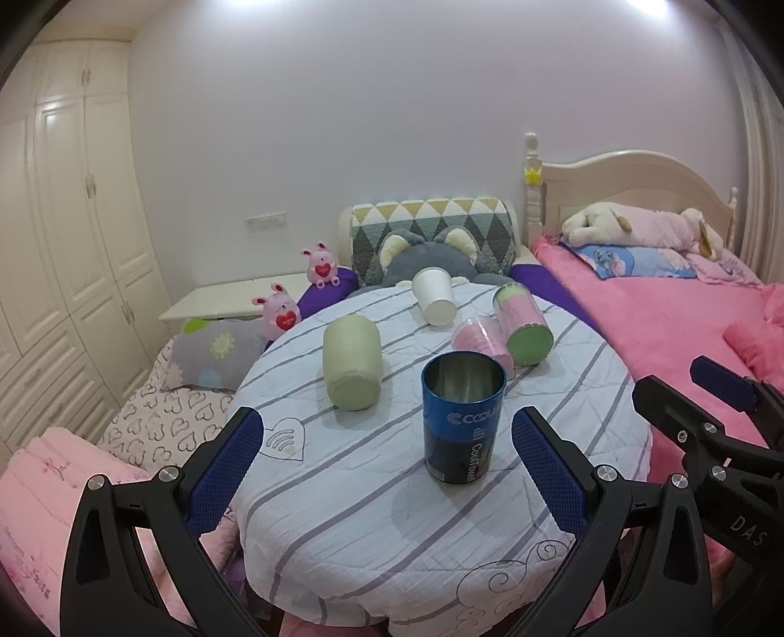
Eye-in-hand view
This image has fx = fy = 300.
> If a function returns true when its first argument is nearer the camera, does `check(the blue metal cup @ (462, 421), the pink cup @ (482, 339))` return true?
Yes.
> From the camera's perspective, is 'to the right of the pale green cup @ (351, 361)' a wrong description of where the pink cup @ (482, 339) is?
No.
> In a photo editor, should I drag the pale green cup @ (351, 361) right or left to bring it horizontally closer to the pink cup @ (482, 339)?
Right.
